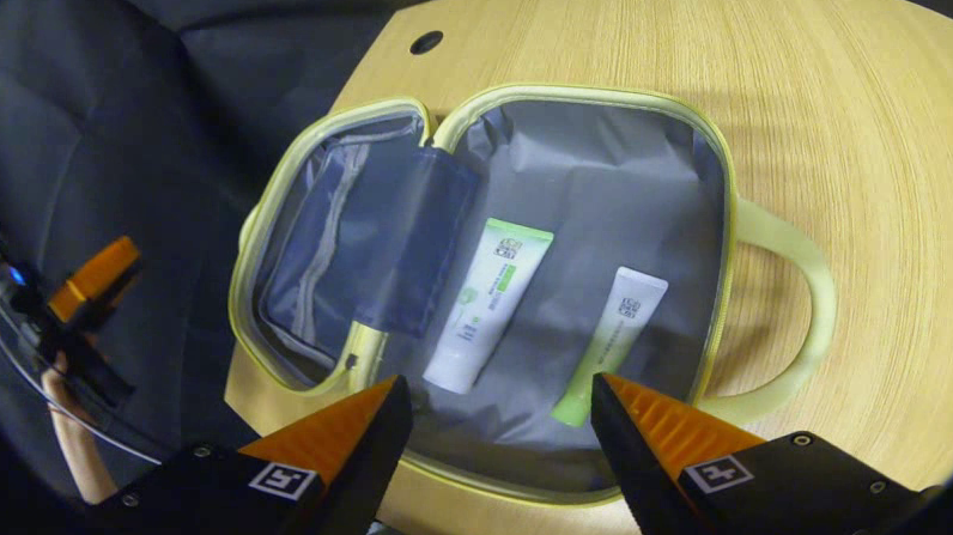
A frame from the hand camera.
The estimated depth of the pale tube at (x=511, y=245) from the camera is 28.9 centimeters.
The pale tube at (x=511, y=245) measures 4.2 centimeters across.
